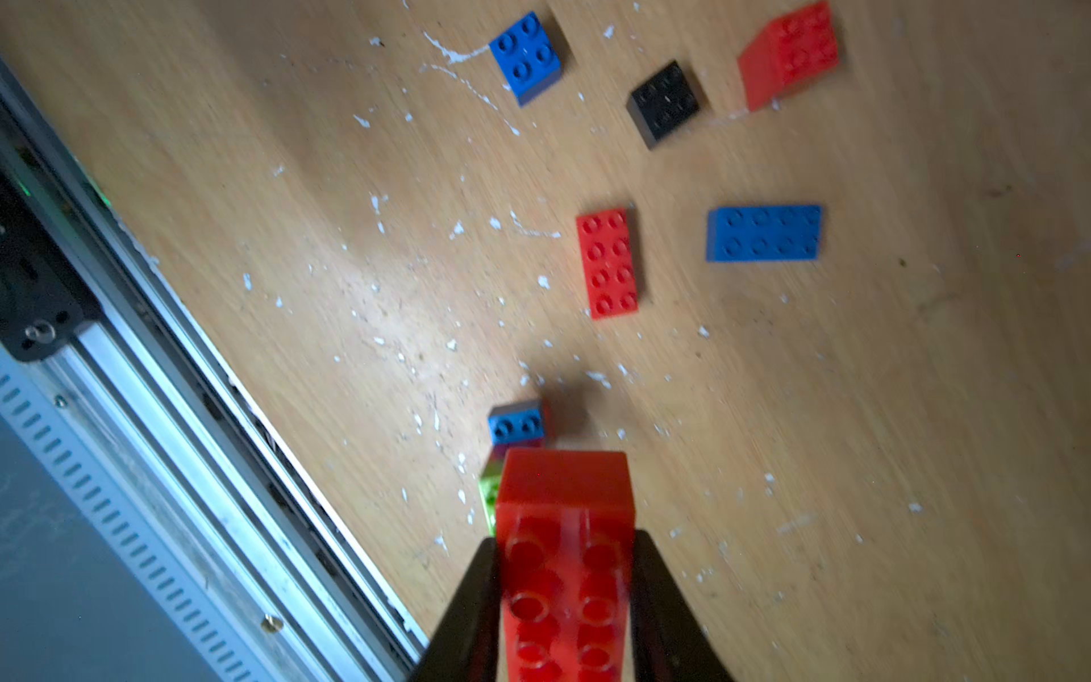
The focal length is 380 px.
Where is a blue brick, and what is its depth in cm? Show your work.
Pixel: (528, 60)
Opposite edges: (502, 71), (551, 46)
Size in pixels = sqrt((551 - 502)^2 + (71 - 46)^2) = 55 px
Physical size: about 3.1 cm
Distance from the camera = focal length * physical size / size in pixels = 380 * 3.1 / 55 = 21.4 cm
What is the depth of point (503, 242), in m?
0.26
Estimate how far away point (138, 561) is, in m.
0.31
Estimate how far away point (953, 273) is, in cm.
25.5
